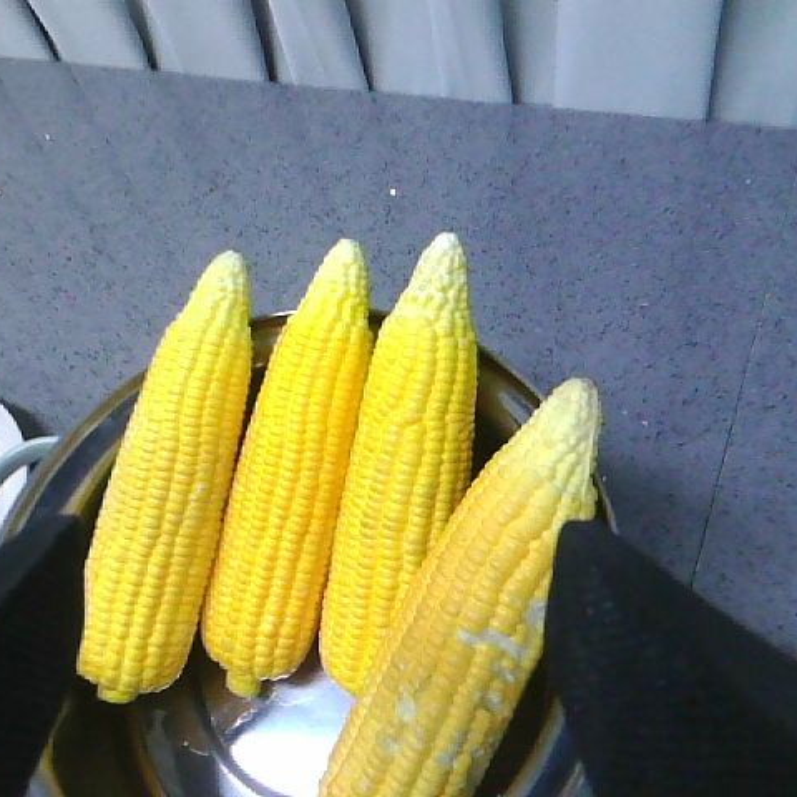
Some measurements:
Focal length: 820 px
camera to the corn at (151,552) distance pls
(Unit: inches)

About 12.7 inches

Am I right that the corn at (151,552) is wider than 3.7 inches? Reply YES or NO.

NO

Compute the real length of the corn at (151,552). (Unit: inches)

About 7.2 inches

